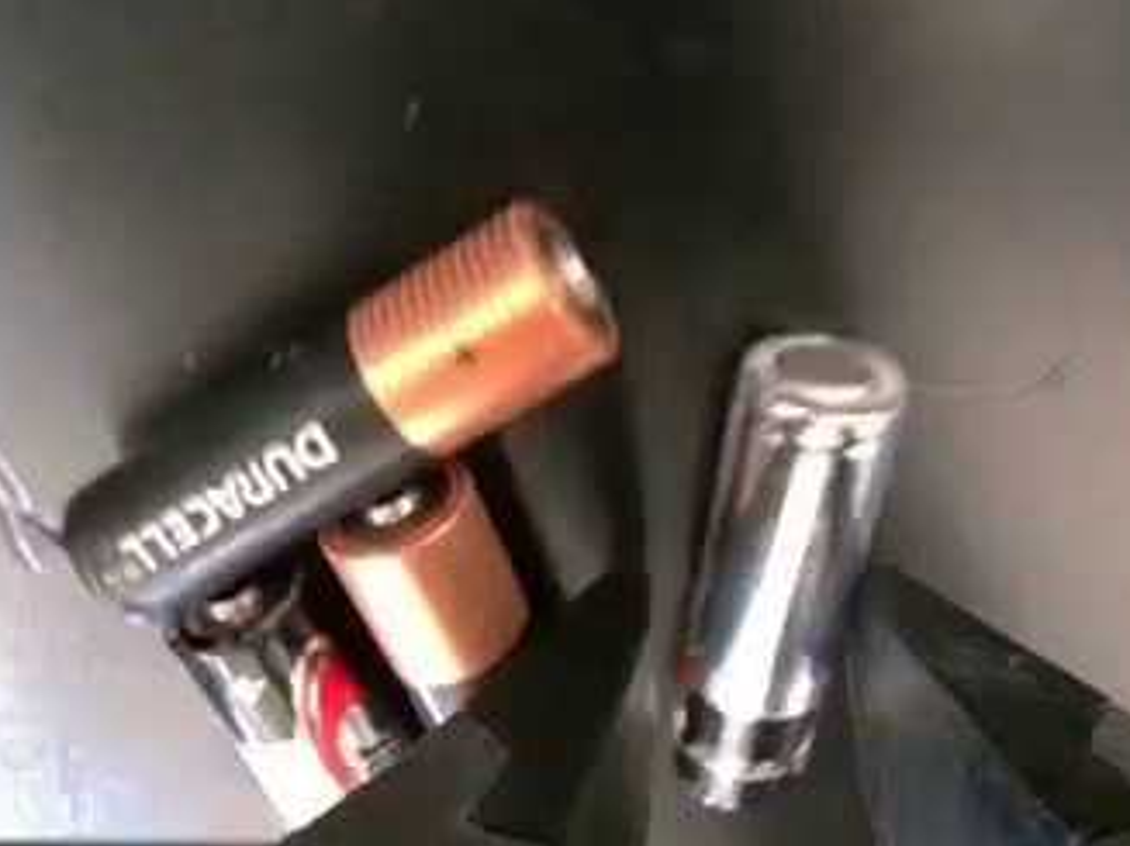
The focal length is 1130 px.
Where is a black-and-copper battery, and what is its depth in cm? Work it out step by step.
Position in the image: (478, 333)
Opposite edges: (289, 350), (380, 493)
Apparent size = sqrt((380 - 289)^2 + (493 - 350)^2) = 169 px
Physical size: about 1.4 cm
Distance = focal length * physical size / apparent size = 1130 * 1.4 / 169 = 9.4 cm
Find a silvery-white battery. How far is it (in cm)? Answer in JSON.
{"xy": [817, 405], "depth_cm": 9.4}
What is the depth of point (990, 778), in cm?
7.0
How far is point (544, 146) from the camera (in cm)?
9.0
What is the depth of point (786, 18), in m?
0.09
